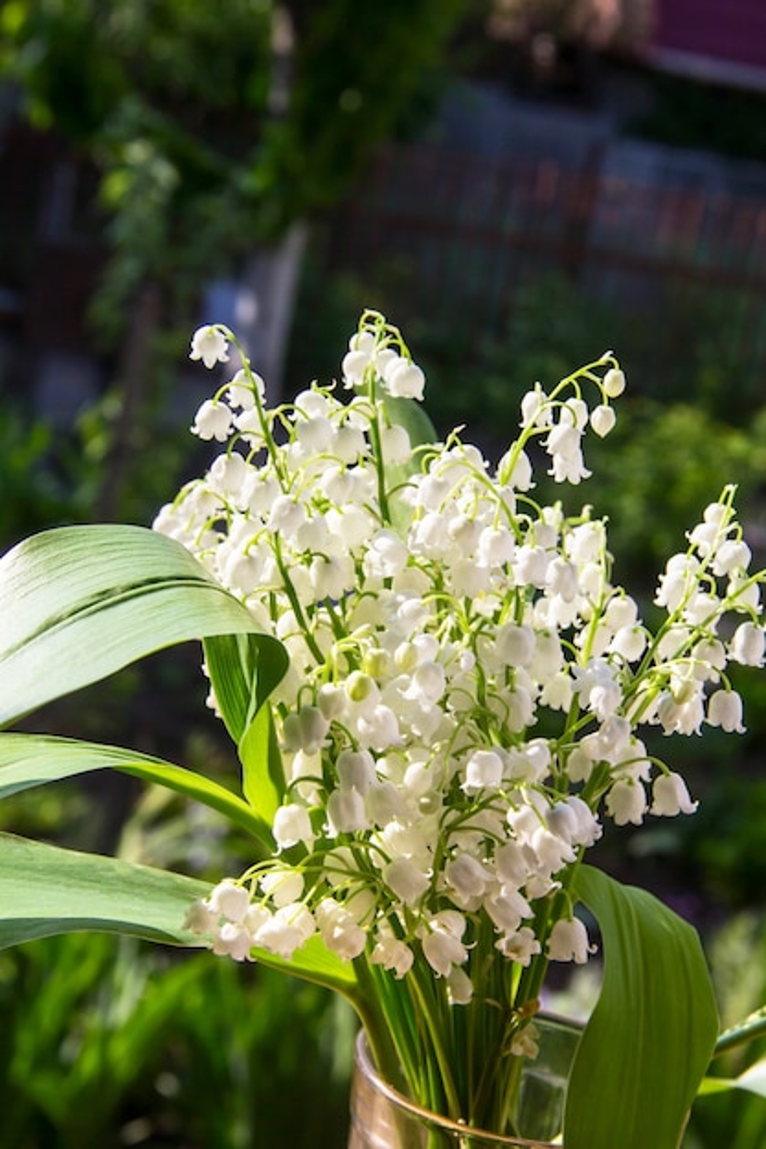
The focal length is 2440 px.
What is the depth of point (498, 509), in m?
0.631
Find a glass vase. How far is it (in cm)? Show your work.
Position in the image: (443, 1133)
Edges: (351, 1124), (564, 1087)
Span in pixels = √((564 - 351)² + (1124 - 1087)²) = 216 px
Actual span ≈ 6.0 cm
Depth = focal length × actual span / span in pixels = 2440 × 6.0 / 216 = 67.8 cm
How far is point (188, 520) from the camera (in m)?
0.691
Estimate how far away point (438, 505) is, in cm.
63.9
